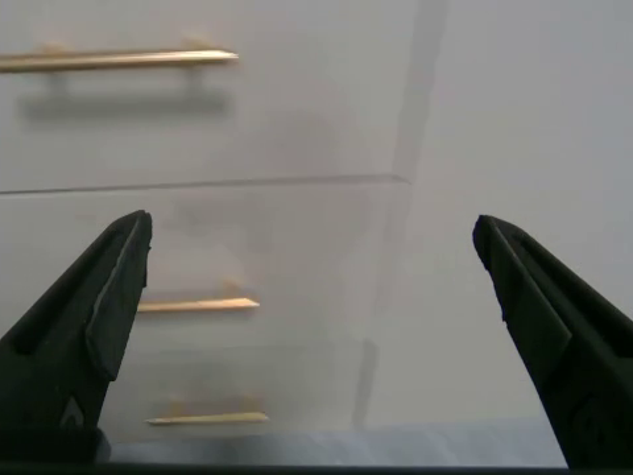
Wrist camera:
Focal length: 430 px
So how far away from us is point (158, 281) in this picture?
Answer: 41.1 cm.
depth of point (503, 389) relative to point (368, 54), how much more
Answer: 37.0 cm.
Depth ordering question: point (375, 189) in front of point (449, 352) relative to the camera?
Answer: Yes.
What's the camera depth reading for point (24, 195)?
Answer: 32.6 cm.
Find the depth of point (553, 79).
Answer: 33.1 cm.
What's the distance between point (375, 189) and point (503, 389)?
Answer: 46.0 cm.
Straight-line distance, point (553, 79) to point (368, 54)?
Answer: 14.5 cm.
